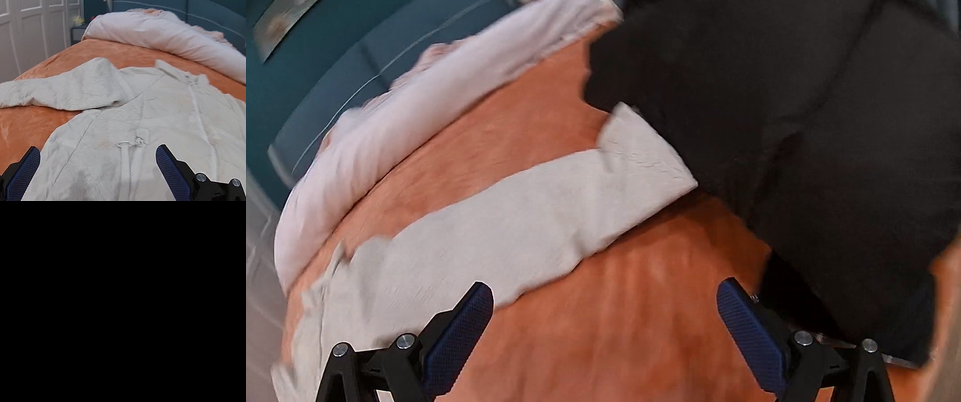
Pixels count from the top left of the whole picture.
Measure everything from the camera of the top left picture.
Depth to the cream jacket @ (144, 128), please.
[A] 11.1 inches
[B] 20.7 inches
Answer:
A
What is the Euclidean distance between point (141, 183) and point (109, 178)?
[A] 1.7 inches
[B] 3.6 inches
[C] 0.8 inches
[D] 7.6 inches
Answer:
A
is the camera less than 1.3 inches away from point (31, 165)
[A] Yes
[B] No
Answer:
B
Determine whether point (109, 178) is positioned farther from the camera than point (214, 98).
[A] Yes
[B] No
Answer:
B
